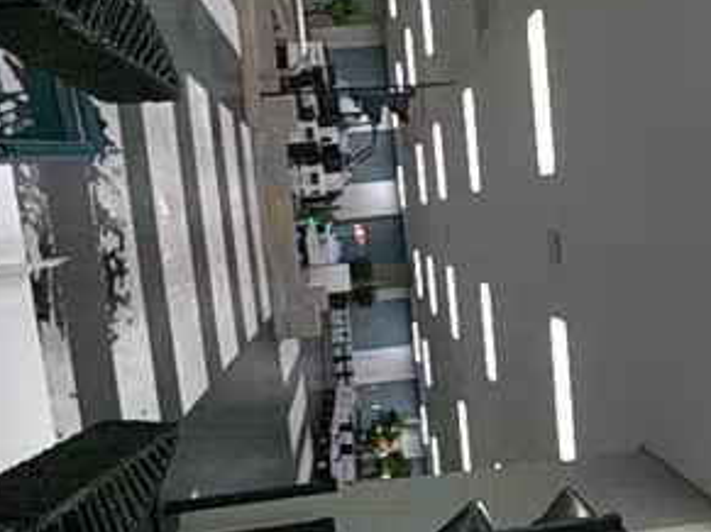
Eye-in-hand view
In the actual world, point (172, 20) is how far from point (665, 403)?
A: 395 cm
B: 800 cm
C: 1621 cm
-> A
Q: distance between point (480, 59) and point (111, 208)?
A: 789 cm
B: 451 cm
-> B
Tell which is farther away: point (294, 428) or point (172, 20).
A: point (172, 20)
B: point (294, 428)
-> B
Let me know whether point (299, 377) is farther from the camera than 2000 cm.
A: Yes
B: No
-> B
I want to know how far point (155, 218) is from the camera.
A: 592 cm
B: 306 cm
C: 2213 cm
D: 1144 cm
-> B
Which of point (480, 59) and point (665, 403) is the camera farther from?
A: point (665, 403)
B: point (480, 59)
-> B
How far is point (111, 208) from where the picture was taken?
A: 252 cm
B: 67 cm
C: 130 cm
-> A
